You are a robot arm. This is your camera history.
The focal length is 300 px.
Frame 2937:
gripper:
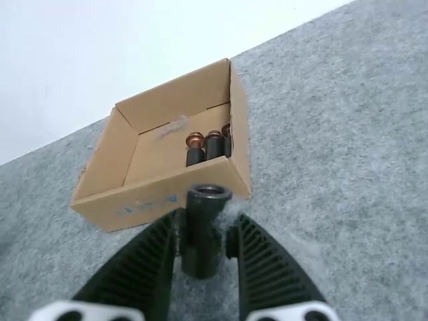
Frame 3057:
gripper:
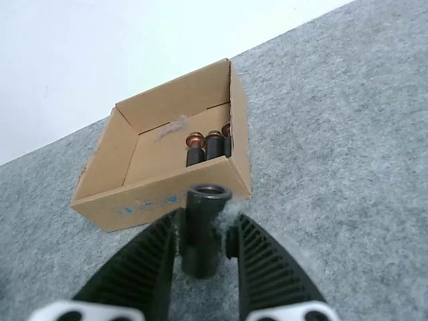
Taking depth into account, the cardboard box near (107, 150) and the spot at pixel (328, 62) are 24.6 cm apart.
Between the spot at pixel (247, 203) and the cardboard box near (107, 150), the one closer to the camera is the spot at pixel (247, 203).
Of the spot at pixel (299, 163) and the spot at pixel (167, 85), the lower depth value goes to the spot at pixel (299, 163).
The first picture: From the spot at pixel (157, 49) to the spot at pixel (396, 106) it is 30.9 cm.
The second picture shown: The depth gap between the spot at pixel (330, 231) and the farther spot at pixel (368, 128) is 4.0 cm.
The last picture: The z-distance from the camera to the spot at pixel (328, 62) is 31.1 cm.
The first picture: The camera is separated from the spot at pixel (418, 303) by 14.9 cm.
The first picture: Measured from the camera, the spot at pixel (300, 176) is 23.0 cm away.
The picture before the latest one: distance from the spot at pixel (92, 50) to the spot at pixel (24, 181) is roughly 22.2 cm
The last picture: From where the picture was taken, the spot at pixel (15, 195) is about 43.6 cm away.
